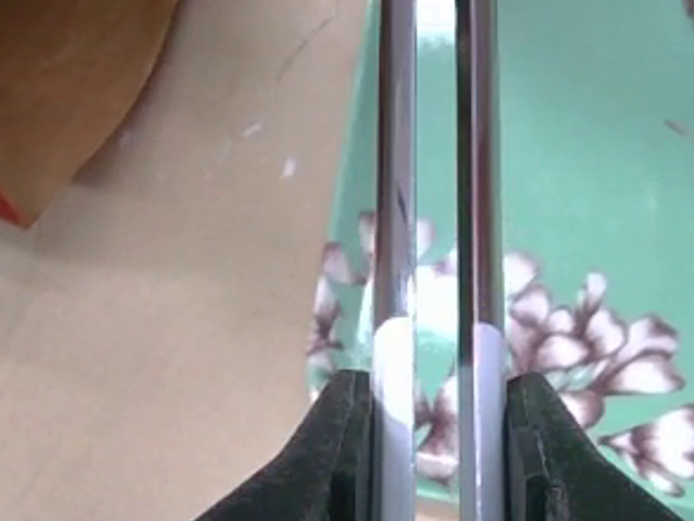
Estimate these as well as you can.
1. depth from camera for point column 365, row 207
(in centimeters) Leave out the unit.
37
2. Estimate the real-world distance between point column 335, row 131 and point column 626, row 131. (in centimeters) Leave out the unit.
11
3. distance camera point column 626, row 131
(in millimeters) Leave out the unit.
340
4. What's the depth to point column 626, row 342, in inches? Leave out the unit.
13
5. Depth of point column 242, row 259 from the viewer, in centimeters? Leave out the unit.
39
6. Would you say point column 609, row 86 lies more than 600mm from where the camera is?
No
